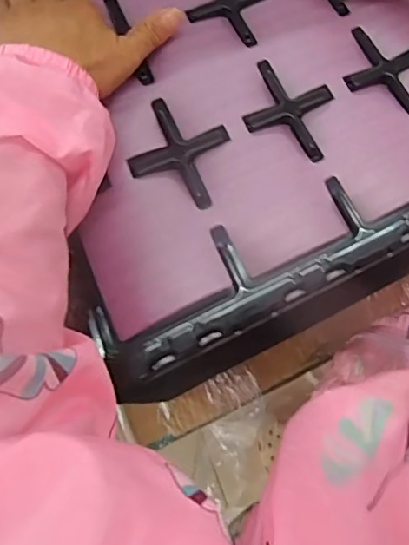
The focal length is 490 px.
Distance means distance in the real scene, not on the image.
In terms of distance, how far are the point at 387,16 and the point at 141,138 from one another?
21.3cm

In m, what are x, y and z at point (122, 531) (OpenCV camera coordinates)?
(-0.021, 0.071, 0.171)

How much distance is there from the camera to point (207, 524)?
0.630ft

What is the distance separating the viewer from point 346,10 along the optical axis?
1.121ft

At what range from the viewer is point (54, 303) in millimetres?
252

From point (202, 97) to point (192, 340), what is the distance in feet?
0.54

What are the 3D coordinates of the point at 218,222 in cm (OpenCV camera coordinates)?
(1.0, -3.4, 31.2)

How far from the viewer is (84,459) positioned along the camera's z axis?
186 millimetres

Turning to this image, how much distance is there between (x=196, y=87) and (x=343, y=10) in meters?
0.14

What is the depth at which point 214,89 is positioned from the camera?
1.106ft

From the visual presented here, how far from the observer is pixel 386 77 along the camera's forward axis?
32.3cm

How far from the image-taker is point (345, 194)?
1.025ft

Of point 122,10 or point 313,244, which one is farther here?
point 122,10

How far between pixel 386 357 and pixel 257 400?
186 mm

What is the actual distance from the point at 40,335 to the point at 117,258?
0.08 m

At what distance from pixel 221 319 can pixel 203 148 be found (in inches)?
4.34

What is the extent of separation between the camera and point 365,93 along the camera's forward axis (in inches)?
12.79

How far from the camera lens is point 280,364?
554 millimetres

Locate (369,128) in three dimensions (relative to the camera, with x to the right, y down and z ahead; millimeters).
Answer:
(115, -101, 319)
